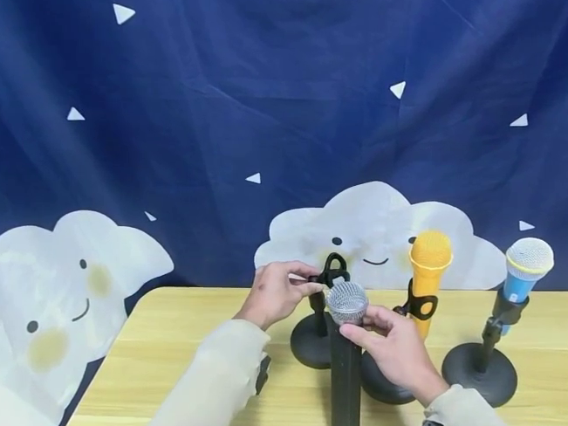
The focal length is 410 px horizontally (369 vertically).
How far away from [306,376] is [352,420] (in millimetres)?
139

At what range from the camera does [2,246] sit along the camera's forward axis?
0.59 metres

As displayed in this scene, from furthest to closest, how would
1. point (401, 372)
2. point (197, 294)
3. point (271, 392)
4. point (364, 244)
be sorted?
point (197, 294) > point (364, 244) > point (271, 392) > point (401, 372)

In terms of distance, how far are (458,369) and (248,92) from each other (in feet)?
1.77

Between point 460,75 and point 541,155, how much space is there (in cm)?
18.8

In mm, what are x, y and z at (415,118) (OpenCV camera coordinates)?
(170, -136, 515)

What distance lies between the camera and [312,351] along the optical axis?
0.67m

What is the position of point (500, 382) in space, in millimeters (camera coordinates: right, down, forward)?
(322, 283, 561)

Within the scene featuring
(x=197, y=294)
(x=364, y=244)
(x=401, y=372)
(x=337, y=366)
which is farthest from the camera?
(x=197, y=294)

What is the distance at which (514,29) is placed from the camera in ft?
1.37

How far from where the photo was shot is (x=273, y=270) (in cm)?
54.0

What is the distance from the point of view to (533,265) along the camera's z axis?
430 millimetres

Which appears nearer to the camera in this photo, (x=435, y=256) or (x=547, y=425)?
(x=435, y=256)

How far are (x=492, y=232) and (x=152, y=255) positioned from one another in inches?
25.92

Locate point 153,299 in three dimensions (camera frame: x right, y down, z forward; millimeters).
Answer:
(-245, 186, 822)

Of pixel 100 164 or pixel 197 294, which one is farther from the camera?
pixel 197 294

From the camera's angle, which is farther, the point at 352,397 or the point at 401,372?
the point at 352,397

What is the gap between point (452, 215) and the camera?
62.9 cm

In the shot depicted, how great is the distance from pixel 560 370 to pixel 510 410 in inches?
4.28

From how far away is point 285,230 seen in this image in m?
0.71

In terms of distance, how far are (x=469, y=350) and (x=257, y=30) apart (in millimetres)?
584

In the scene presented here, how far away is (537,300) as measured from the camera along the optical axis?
2.240ft

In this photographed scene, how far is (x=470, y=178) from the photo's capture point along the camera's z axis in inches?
22.80
